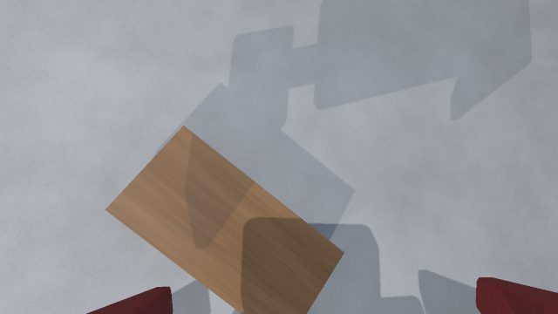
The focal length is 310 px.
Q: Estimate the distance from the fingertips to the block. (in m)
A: 0.045 meters from the fingertips.
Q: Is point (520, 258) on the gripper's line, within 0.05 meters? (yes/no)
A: no
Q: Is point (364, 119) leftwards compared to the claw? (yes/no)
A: no
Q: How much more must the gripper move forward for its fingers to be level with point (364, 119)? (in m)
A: About 0.083 meters.
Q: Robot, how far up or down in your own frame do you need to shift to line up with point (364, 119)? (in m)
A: About 0.055 meters up.
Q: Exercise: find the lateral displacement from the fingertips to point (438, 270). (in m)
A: Estimate: 0.069 meters right.
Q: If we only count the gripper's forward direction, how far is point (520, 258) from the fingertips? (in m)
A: About 0.078 meters along the axis.
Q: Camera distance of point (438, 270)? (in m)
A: Maybe 0.165 meters.
